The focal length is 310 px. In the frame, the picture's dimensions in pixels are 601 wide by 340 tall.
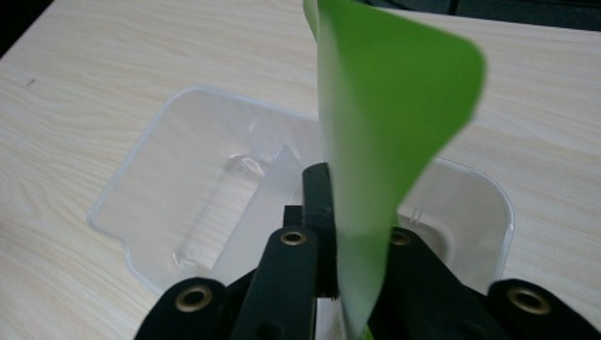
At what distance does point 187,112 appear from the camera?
0.797 feet

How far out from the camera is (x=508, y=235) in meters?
0.146

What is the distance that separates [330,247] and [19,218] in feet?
1.387

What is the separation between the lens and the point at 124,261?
29.4cm

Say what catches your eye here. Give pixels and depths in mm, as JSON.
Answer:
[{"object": "tub", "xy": [176, 184], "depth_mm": 265}]

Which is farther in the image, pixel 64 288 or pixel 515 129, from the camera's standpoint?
pixel 64 288

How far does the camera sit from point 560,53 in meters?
0.273

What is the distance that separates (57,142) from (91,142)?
55mm

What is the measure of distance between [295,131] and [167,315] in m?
0.173

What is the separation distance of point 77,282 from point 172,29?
0.331 metres

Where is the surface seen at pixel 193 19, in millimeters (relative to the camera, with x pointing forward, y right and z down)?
(420, -146, -206)

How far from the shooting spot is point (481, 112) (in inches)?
10.57

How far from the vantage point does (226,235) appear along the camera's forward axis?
0.278m

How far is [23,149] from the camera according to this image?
394 mm

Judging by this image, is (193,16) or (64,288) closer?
(64,288)

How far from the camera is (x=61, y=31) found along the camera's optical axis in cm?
48.5

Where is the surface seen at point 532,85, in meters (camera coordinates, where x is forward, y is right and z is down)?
(0.267, 0.203, -0.074)

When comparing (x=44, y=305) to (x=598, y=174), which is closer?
(x=598, y=174)
